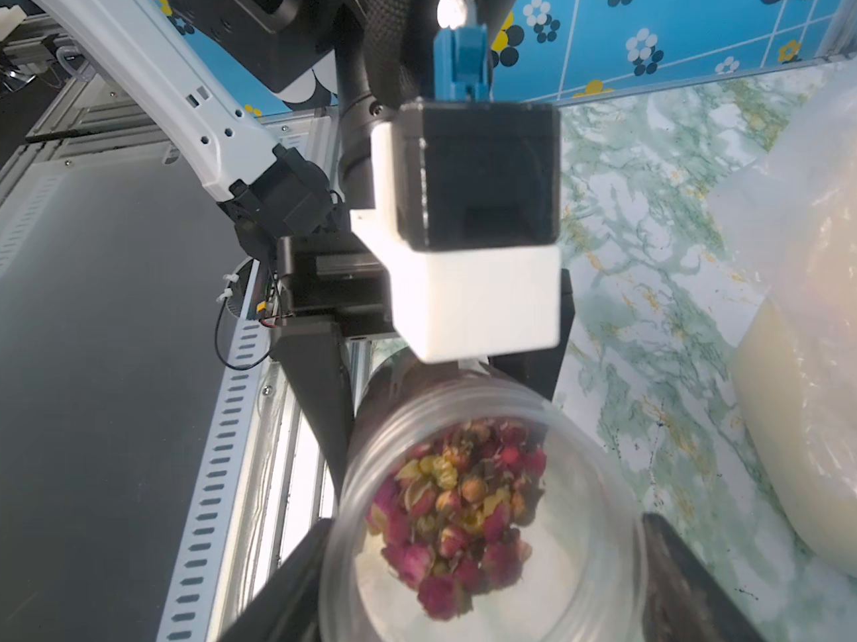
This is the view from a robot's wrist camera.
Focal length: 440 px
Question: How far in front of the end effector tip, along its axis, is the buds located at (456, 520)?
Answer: Around 2.0 cm

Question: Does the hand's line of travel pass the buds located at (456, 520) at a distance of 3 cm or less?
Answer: Yes

